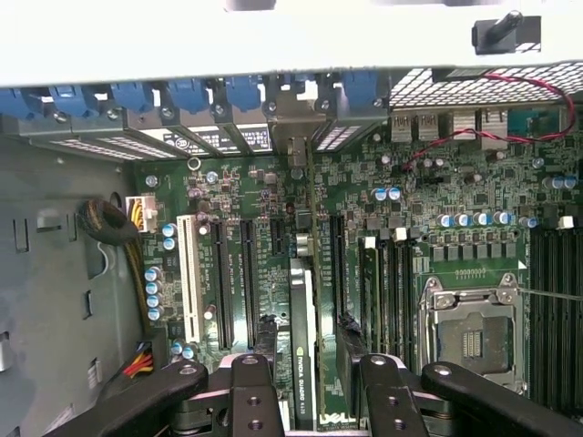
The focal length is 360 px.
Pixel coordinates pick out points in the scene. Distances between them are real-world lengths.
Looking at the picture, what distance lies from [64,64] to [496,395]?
0.450ft

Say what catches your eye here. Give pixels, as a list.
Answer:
- gpu (302, 338)

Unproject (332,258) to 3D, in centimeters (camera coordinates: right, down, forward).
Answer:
(2.9, 2.5, 25.0)

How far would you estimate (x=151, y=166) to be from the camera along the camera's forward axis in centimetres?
24.4

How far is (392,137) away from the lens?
0.233m

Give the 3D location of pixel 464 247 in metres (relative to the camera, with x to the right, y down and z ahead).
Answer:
(0.121, 0.017, 0.250)

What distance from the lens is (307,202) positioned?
0.819ft

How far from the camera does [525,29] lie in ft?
0.321

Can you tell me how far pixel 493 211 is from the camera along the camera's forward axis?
25.3 centimetres

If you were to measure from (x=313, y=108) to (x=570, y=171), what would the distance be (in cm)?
22.1

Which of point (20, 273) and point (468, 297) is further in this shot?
point (468, 297)

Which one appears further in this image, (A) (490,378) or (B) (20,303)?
(A) (490,378)

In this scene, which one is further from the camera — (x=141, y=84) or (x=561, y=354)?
(x=561, y=354)

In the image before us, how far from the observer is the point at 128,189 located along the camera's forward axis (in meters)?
0.245

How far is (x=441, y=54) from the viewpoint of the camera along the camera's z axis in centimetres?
9.7

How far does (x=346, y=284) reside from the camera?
25.2 centimetres

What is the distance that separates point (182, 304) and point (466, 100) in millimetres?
224

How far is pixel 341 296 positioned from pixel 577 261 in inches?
6.81
